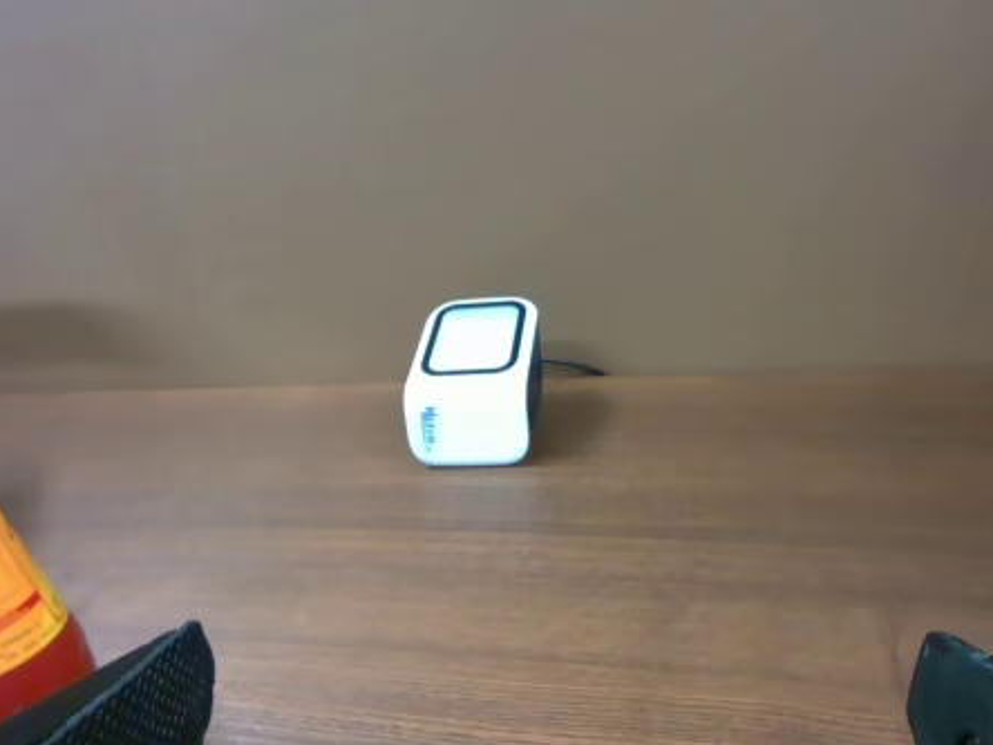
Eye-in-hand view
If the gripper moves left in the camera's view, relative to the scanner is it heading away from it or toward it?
Toward it

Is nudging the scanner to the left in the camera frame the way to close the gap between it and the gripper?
No

